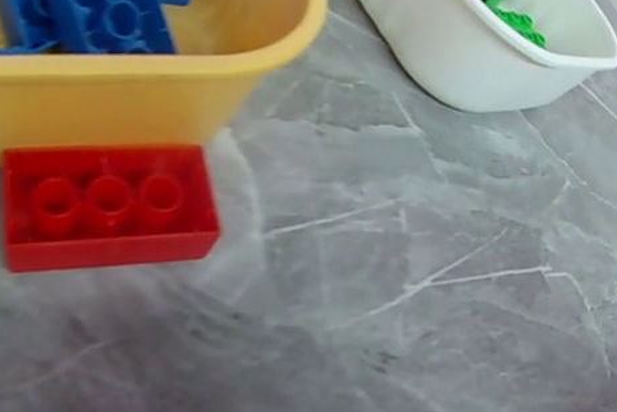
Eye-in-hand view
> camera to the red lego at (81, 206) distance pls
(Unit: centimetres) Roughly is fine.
16
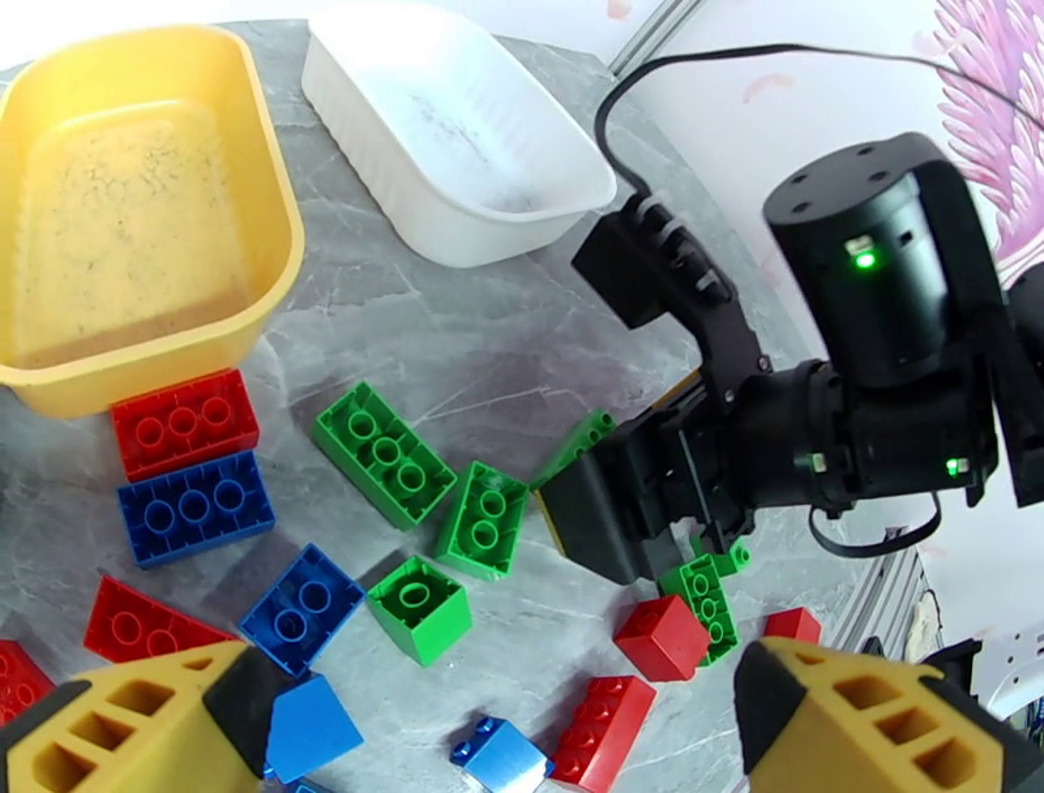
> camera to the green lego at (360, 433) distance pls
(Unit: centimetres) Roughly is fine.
25
